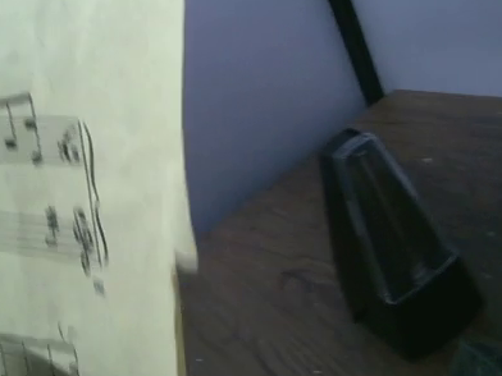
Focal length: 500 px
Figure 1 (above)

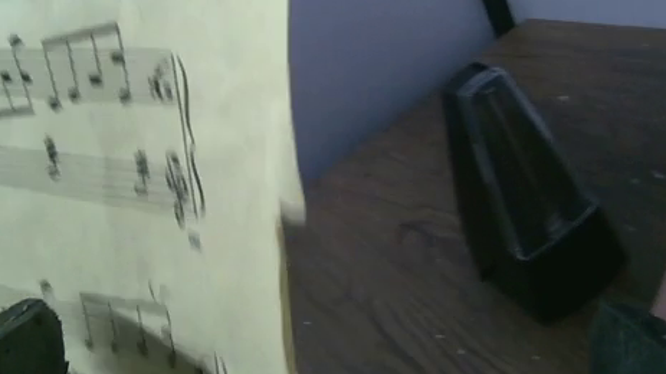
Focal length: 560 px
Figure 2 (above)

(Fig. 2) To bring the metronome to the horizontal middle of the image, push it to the left.
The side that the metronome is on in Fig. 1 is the right.
